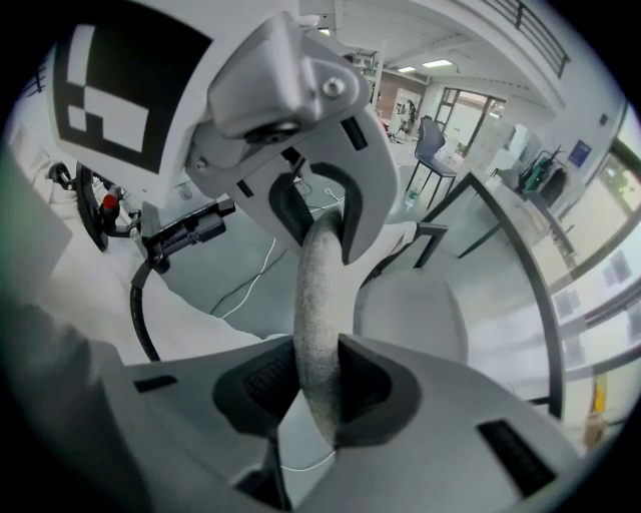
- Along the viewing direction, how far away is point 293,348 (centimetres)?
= 6.9
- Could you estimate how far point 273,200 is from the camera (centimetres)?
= 9.6
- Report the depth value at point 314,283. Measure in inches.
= 3.1
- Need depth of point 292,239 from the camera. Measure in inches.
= 4.4
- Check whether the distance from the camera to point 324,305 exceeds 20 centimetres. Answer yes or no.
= no
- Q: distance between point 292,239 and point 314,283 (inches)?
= 1.8
